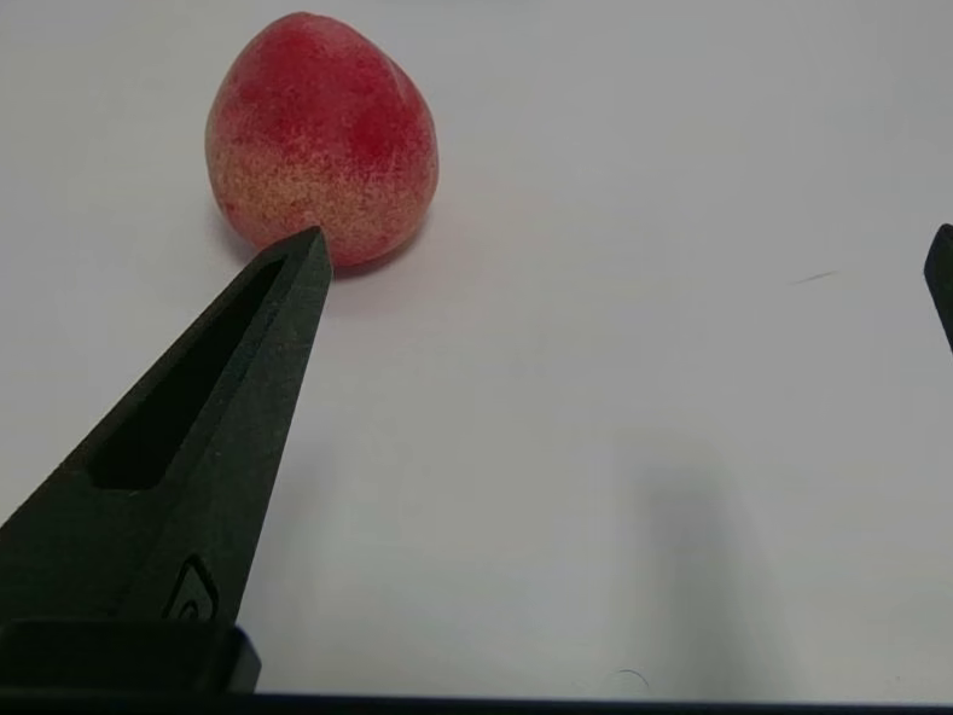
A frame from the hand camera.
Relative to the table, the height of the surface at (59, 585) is 11.9 centimeters.
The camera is 18.2 centimeters above the table.
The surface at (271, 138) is 5.8 centimeters above the table.
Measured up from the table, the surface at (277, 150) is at 5.6 centimeters.
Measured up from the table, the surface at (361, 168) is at 5.0 centimeters.
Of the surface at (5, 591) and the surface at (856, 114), the surface at (856, 114) is lower.
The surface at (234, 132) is 5.6 centimeters above the table.
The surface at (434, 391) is 0.0 centimeters above the table.
